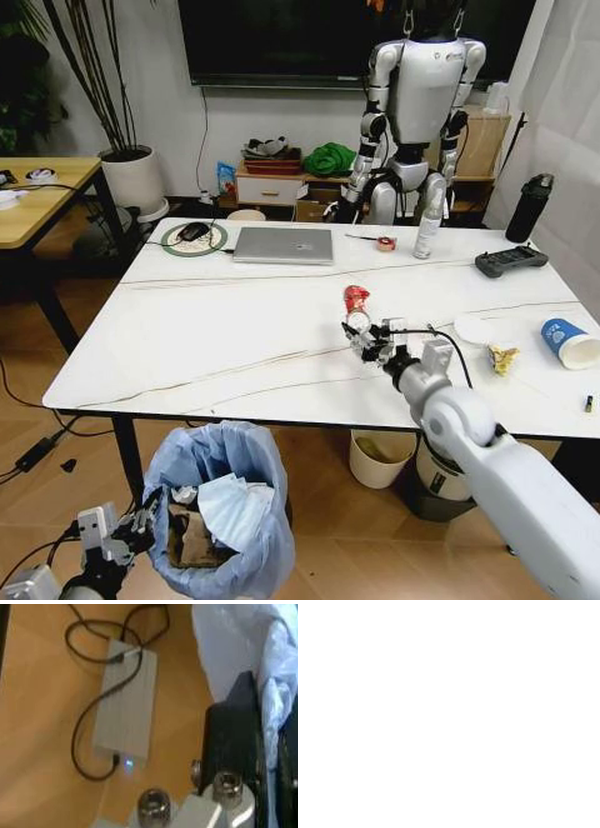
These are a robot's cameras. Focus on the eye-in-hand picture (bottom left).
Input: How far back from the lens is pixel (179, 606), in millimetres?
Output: It's roughly 1212 millimetres from the lens.
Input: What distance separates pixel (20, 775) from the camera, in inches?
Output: It's about 35.0 inches away.
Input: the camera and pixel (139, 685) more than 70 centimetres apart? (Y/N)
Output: Y
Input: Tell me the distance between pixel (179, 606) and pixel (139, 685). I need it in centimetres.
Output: Looks like 32.6 centimetres.
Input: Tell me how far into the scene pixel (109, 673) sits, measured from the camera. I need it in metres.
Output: Around 0.998 metres.
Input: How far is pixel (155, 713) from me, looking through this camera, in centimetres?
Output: I'd estimate 102.7 centimetres.
